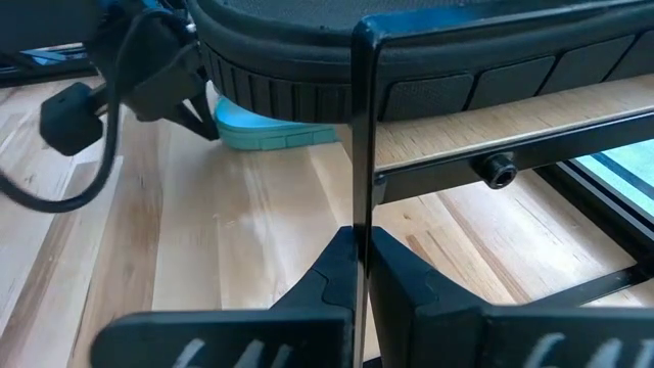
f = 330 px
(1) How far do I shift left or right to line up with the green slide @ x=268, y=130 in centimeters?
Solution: Left by 7.2 centimeters.
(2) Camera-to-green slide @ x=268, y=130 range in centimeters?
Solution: 31.6 centimeters.
